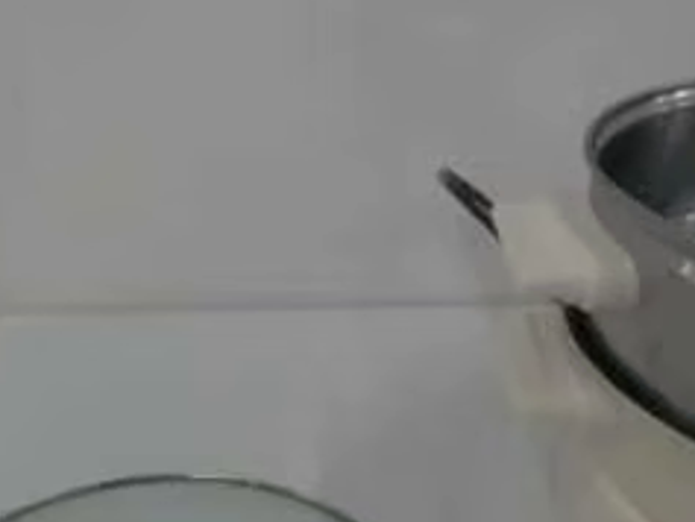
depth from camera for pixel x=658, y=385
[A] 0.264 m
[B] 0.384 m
B
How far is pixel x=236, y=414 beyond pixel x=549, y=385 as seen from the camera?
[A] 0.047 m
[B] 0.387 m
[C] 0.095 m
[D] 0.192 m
D
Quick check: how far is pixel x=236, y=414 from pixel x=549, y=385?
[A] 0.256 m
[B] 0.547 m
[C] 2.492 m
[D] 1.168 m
A
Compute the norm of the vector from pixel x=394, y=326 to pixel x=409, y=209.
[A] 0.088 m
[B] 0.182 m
A
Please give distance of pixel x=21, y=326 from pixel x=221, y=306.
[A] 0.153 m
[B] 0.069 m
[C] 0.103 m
A
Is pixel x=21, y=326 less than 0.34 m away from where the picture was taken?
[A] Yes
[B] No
B
